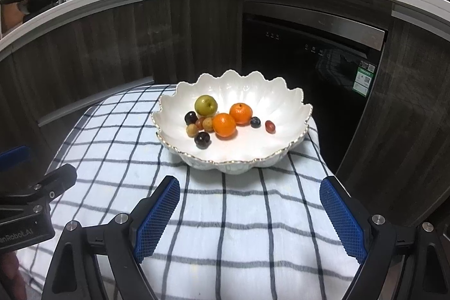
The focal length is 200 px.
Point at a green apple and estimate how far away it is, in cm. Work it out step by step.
Location: (206, 106)
Edge pixels: (194, 105), (217, 105)
Size in pixels = 217 - 194 = 23 px
True size ≈ 4.7 cm
Depth = focal length * true size / size in pixels = 200 * 4.7 / 23 = 40.9 cm
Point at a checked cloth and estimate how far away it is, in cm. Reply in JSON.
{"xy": [249, 244], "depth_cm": 21.2}
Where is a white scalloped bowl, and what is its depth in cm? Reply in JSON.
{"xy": [253, 147], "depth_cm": 34.8}
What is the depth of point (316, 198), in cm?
26.2
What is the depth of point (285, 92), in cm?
41.5
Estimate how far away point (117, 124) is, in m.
0.39
